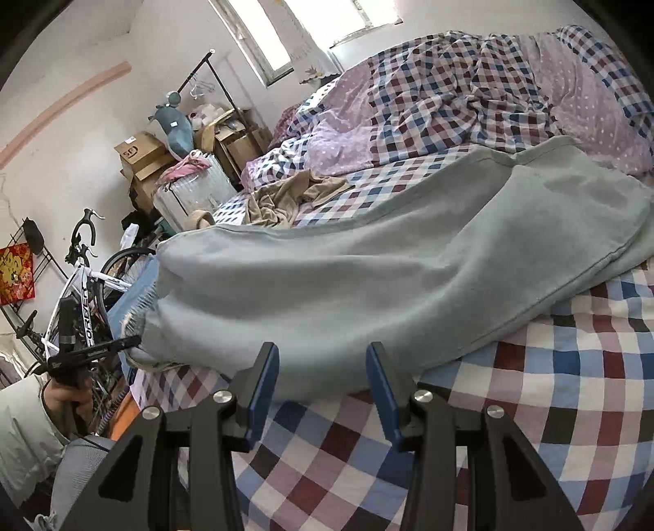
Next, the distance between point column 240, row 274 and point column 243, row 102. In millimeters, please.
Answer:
1754 mm.
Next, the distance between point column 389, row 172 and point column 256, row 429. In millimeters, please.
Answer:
554 mm.
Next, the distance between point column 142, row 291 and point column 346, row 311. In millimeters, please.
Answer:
597 mm.
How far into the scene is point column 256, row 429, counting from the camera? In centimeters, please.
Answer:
7.0 cm.
